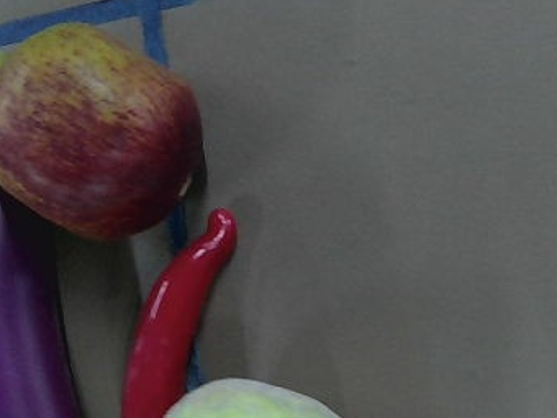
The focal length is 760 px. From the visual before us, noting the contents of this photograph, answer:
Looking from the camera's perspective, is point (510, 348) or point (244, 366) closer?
point (510, 348)

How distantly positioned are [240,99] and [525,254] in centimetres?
12.7

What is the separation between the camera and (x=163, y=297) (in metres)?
0.29

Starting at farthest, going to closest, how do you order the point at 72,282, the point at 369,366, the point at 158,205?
the point at 72,282
the point at 369,366
the point at 158,205

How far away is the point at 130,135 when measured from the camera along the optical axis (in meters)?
0.25

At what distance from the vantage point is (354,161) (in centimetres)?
29.7

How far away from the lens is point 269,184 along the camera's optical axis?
12.02 inches

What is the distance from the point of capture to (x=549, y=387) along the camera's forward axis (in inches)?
10.94

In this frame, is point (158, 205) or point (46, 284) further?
point (46, 284)

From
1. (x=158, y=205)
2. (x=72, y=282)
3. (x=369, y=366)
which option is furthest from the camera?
(x=72, y=282)

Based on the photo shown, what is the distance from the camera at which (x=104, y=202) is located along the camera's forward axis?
25.9cm

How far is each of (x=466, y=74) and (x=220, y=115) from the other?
0.325ft

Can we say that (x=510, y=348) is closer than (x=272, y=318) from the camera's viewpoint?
Yes

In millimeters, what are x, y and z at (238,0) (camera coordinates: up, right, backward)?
(86, -17, -311)

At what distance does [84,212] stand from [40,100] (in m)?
0.04

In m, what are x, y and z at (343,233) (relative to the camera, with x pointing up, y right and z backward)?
(-0.010, 0.025, -0.297)

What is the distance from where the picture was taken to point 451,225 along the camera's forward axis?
0.944 feet

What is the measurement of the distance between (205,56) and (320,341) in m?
0.13

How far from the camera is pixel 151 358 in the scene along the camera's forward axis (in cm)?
29.1

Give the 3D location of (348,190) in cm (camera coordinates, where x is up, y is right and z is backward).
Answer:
(0.7, 2.7, -29.8)

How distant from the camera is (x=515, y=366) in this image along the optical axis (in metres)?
0.28

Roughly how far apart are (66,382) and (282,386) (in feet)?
0.28

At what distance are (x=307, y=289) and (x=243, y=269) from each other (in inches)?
1.08
